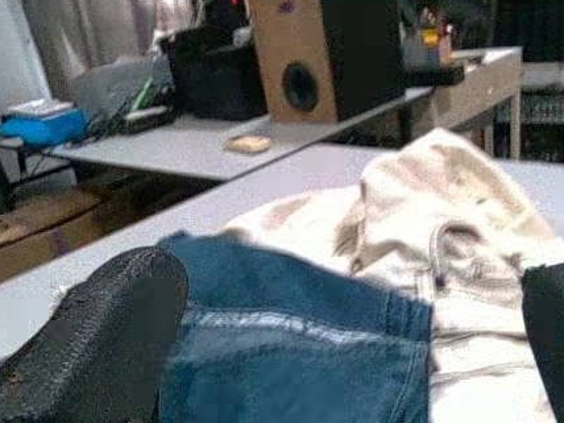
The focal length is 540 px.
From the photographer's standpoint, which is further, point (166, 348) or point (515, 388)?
point (515, 388)

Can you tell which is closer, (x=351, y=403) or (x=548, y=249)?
(x=351, y=403)

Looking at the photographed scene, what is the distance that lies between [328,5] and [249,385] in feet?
2.822

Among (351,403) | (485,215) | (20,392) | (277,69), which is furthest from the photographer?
(277,69)

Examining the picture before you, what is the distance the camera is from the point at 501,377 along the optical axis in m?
0.339

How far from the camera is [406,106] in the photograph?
3.970 feet

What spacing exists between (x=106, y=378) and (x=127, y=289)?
15 millimetres

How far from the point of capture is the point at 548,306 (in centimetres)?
8.9

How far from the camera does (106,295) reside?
0.078 m

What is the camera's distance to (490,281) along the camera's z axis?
0.397 metres

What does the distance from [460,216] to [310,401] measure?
0.197 meters

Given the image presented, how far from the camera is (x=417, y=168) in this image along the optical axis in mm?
514

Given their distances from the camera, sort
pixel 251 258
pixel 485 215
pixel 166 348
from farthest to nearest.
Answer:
pixel 485 215, pixel 251 258, pixel 166 348

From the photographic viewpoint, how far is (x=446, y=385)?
1.112ft

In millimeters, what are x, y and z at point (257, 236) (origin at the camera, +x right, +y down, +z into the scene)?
(-21, 23, 486)

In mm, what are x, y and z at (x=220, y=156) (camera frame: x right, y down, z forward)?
(-113, -103, 1032)

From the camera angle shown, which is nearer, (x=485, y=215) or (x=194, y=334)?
(x=194, y=334)

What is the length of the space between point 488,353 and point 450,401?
0.049 meters

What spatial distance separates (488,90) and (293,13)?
0.595 meters

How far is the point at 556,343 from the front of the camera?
86 millimetres

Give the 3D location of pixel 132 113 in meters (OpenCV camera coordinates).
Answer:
(-0.382, -0.249, 1.426)

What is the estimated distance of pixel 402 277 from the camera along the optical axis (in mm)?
395

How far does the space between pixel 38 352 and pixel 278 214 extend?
1.540ft
